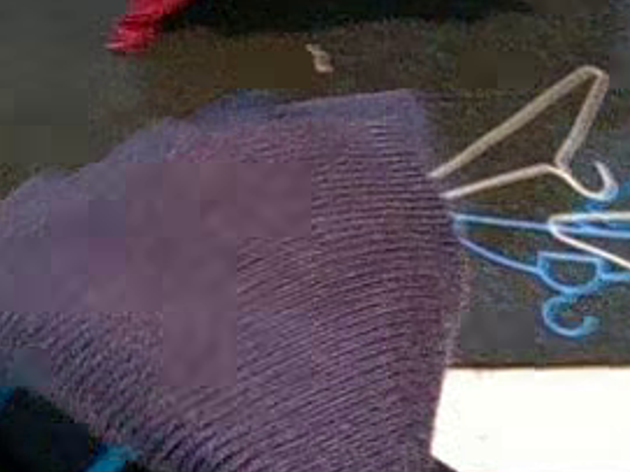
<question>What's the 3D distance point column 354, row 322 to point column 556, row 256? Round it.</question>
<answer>109 cm</answer>
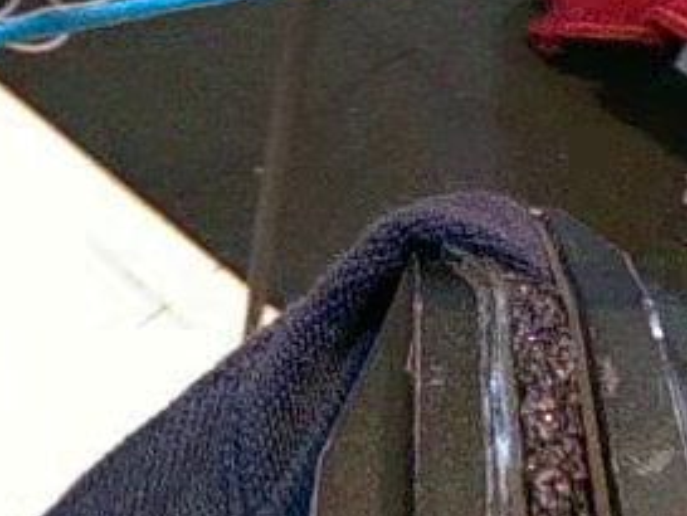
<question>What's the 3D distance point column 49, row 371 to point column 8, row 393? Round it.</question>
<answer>4 cm</answer>
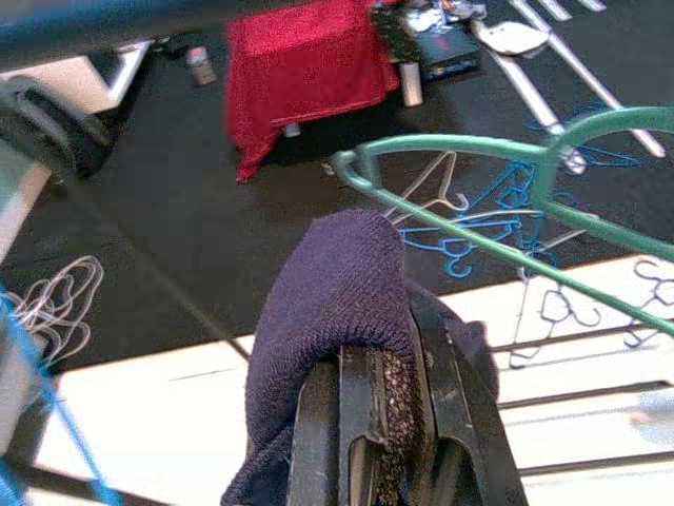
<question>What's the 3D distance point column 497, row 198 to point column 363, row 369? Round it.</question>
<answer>117 cm</answer>
